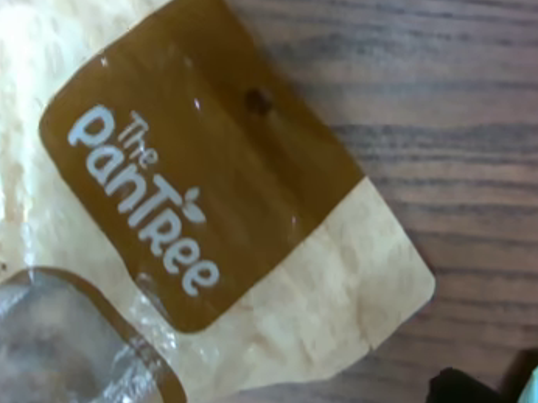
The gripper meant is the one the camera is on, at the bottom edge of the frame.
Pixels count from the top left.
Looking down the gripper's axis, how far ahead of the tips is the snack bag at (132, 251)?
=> 4.2 centimetres.
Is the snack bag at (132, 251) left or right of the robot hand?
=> Left.
